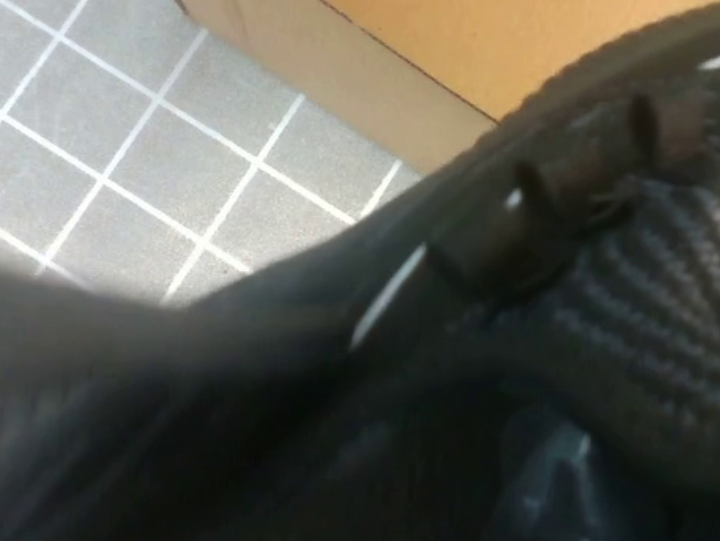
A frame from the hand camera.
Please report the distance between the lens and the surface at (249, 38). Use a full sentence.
The z-distance from the camera to the surface at (249, 38) is 35.3 centimetres.
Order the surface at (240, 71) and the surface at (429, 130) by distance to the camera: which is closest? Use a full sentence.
Of the surface at (429, 130) and the surface at (240, 71), the one nearer the lens is the surface at (429, 130).
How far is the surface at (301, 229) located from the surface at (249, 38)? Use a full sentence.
The surface at (301, 229) and the surface at (249, 38) are 7.8 centimetres apart.
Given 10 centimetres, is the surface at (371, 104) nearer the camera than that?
No
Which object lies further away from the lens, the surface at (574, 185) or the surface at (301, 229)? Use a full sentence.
Of the surface at (574, 185) and the surface at (301, 229), the camera is farther from the surface at (301, 229).
